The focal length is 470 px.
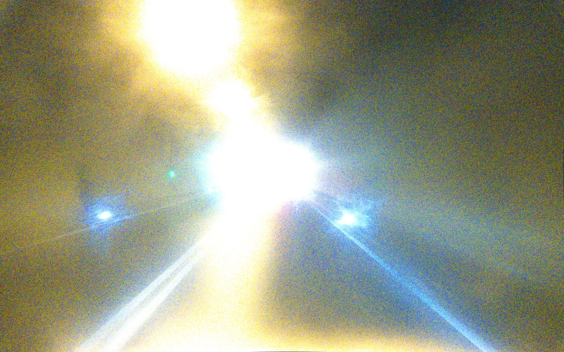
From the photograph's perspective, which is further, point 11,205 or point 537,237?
point 11,205

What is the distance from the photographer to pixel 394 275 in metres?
7.70

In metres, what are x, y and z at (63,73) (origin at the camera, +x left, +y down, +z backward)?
(6.66, -2.84, -14.17)

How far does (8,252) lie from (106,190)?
993cm

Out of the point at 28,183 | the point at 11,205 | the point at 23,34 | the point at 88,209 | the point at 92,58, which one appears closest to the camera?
the point at 23,34

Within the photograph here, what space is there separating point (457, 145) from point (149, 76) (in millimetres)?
11753

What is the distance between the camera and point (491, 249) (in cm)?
760

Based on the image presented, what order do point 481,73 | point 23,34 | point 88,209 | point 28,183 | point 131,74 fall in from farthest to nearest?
point 88,209, point 131,74, point 28,183, point 23,34, point 481,73

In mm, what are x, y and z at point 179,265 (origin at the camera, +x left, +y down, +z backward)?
(1886, 1540, -8339)

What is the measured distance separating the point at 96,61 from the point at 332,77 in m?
8.12

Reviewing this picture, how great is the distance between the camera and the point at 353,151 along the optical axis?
22.4 metres

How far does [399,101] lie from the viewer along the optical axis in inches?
529

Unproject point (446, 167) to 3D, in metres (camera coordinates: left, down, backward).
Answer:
(-3.45, -0.12, -10.22)

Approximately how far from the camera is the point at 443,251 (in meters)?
9.27

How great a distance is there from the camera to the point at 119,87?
717 inches

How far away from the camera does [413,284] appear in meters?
7.14

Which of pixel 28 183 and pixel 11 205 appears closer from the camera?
pixel 11 205

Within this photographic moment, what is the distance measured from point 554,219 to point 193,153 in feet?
112

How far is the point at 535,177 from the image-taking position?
22.2 feet

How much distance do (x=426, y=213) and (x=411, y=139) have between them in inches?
75.4

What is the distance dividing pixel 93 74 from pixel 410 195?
10.9 m

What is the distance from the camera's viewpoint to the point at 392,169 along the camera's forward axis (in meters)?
15.1

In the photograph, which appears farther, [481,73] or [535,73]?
[481,73]
